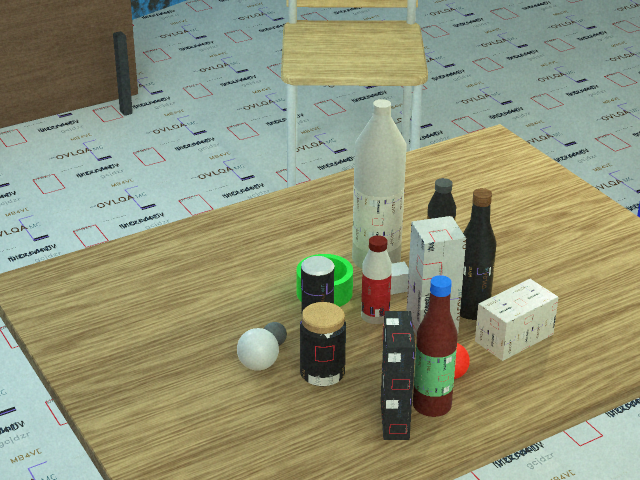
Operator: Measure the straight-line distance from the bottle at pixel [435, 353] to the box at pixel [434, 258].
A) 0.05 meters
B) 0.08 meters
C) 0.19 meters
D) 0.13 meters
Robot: C)
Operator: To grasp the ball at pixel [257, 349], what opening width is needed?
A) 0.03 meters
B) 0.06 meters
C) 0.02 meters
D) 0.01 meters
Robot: B)
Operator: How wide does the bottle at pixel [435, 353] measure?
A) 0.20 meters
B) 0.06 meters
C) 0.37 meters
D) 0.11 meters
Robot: B)
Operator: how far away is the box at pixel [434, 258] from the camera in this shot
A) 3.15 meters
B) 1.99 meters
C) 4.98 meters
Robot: B)
